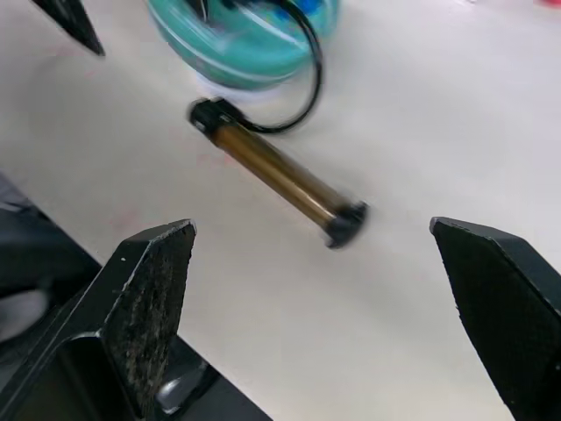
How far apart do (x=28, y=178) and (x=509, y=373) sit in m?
0.36

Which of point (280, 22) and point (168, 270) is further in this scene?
point (280, 22)

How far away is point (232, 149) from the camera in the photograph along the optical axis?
0.975 feet

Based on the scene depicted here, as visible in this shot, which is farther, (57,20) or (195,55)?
(195,55)

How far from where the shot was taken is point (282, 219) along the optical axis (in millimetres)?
298

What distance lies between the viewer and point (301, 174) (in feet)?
0.94

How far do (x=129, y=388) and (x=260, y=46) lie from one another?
26.4 cm

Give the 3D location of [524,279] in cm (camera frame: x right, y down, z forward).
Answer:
(4.6, 1.4, 6.4)

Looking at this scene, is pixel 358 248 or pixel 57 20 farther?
pixel 358 248

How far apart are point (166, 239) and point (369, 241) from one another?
0.23 metres

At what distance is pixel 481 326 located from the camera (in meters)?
0.08

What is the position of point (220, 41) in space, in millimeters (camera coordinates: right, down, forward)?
(-50, -135, 275)

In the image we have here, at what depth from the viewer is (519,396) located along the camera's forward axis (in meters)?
0.07

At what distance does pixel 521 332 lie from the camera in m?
0.07

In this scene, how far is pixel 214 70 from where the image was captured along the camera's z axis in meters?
0.28

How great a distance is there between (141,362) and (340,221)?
21.0 centimetres

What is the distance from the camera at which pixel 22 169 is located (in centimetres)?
30.2

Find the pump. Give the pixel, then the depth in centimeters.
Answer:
(275, 172), 28.7 centimeters
